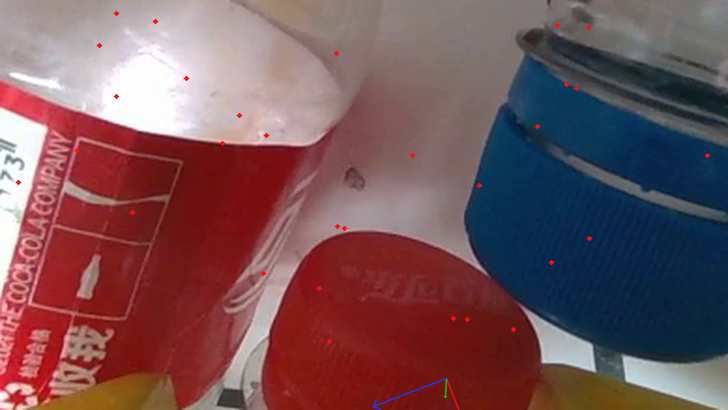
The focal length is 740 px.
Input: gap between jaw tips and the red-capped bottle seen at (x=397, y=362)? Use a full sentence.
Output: The straight-line distance between the gripper tips and the red-capped bottle seen at (x=397, y=362) is 0.7 in.
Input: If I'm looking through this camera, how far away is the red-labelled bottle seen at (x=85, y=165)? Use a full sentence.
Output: Relative to the camera, the red-labelled bottle seen at (x=85, y=165) sits at a depth of 2.8 in.
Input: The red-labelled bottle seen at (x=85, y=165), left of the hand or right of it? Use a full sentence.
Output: Relative to the gripper, the red-labelled bottle seen at (x=85, y=165) is on the left.
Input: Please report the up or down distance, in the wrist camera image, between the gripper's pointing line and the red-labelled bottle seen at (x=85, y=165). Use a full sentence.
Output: According to the wrist camera, the red-labelled bottle seen at (x=85, y=165) sits relative to the claw's center line at 1.5 in up.
